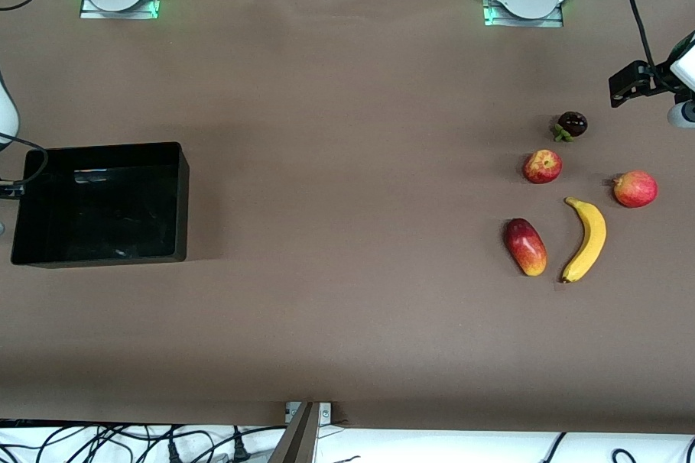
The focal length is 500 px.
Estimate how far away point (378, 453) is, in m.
0.948
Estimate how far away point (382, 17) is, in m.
1.255
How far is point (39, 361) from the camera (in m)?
0.995
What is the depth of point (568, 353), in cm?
100.3
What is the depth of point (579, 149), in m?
1.142
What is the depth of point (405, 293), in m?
1.039
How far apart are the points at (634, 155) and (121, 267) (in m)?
1.167
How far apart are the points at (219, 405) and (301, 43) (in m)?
0.832
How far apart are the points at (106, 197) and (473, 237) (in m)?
0.809
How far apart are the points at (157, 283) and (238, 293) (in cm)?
17.4
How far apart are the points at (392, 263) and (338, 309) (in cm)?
15.0
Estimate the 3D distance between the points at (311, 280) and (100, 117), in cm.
62.5
